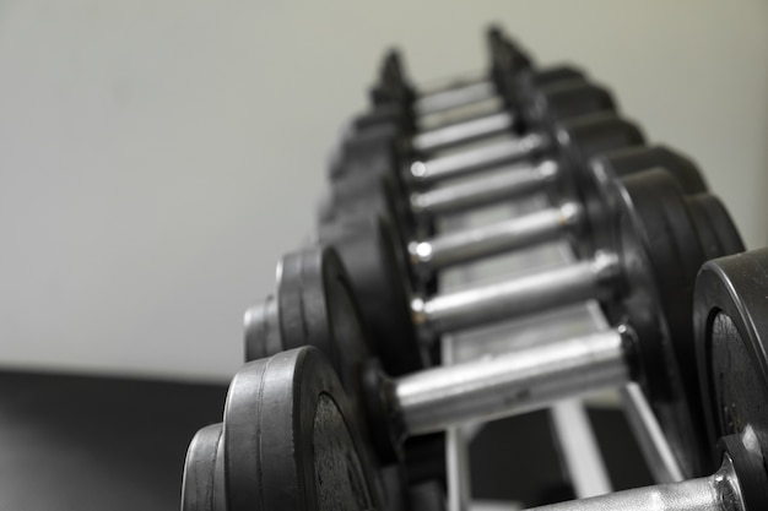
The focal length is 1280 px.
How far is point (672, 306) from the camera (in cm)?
68.1
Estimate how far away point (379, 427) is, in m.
0.75
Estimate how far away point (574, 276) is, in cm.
85.8
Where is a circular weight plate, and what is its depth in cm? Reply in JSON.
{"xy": [660, 302], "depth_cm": 68.6}
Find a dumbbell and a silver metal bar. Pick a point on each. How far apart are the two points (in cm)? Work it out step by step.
Dumbbell: at (567, 364), depth ~ 74.7 cm
Silver metal bar: at (509, 381), depth ~ 74.6 cm
Offset across the image ~ 3.5 cm
Depth offset = 74.7 - 74.6 = 0.1 cm
Distance = sqrt(offset across the image**2 + depth offset**2) = sqrt(3.5**2 + 0.1**2) = 3.5 cm
